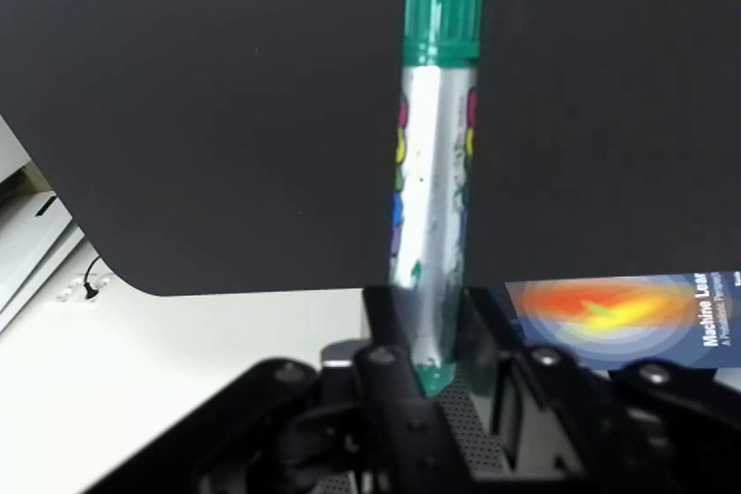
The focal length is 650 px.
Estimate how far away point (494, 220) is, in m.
0.42
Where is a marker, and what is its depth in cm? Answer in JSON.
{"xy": [438, 138], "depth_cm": 15.5}
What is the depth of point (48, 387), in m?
1.36
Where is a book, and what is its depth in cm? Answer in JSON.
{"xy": [638, 319], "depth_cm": 70.4}
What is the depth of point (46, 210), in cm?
184.0
